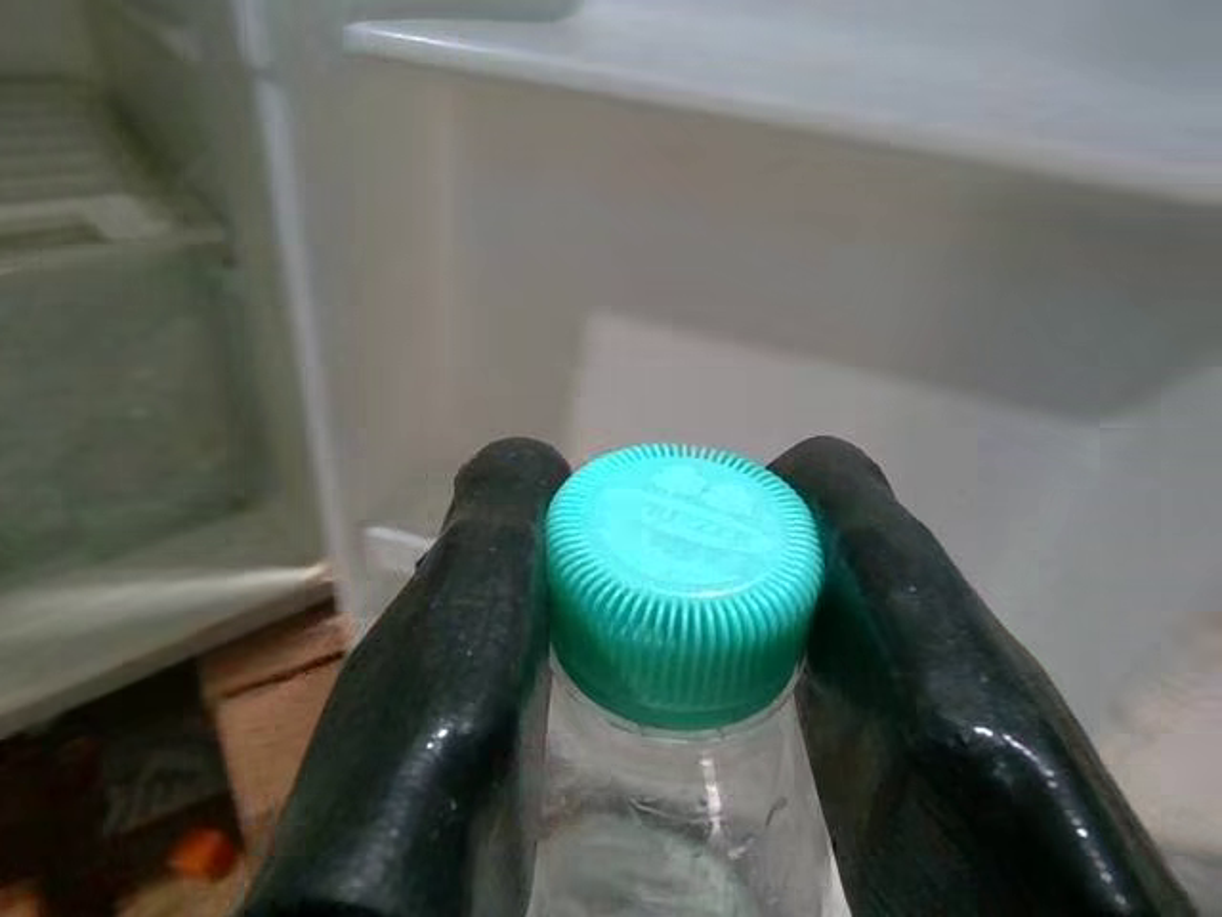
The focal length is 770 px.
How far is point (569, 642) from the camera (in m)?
0.08
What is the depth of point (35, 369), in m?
0.45
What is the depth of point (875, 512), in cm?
7.7
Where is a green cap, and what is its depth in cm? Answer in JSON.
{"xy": [684, 554], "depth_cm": 7.6}
